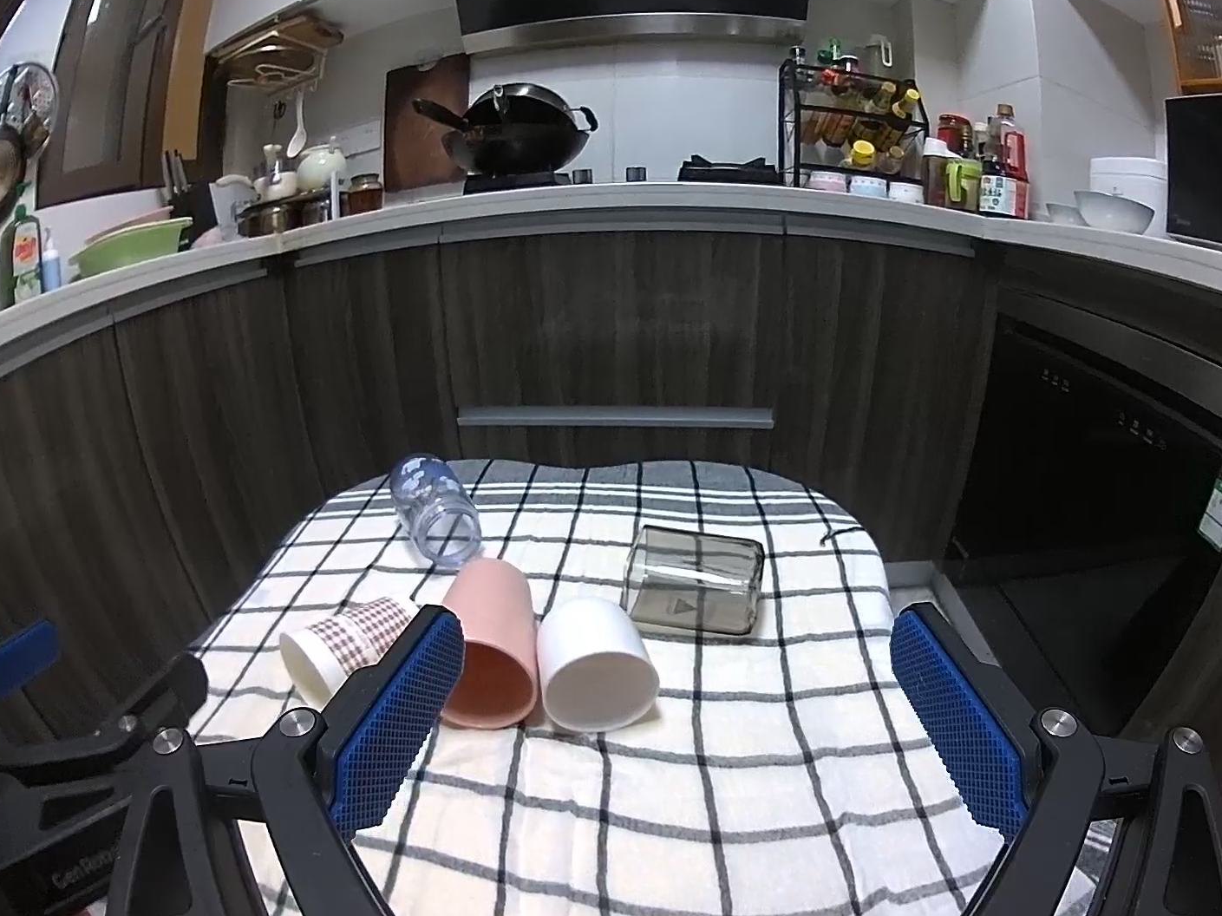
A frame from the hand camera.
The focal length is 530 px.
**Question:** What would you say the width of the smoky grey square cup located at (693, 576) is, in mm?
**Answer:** 72 millimetres.

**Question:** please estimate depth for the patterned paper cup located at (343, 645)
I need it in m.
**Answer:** 0.255 metres.

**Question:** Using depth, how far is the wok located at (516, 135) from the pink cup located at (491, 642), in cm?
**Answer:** 96.7 centimetres.

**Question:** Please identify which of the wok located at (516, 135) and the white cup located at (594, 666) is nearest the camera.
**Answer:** The white cup.

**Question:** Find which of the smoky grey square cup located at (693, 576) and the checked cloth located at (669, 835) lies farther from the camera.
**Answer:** The smoky grey square cup.

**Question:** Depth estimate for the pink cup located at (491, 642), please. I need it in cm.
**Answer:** 26.2 centimetres.

